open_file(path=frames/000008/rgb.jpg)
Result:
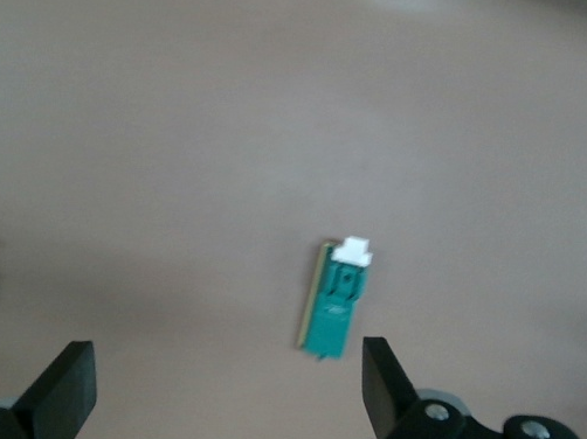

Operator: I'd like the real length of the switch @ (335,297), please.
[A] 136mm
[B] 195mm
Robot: A
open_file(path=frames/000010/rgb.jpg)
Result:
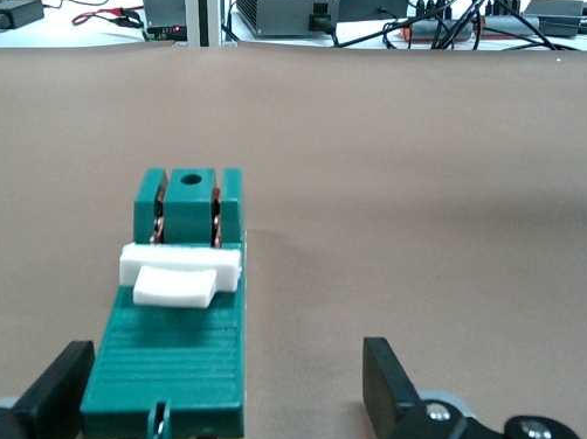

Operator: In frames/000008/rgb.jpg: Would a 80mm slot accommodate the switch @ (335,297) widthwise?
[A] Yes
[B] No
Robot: A
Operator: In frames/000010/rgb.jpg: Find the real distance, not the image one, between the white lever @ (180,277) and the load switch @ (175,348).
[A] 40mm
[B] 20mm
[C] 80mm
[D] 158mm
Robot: B
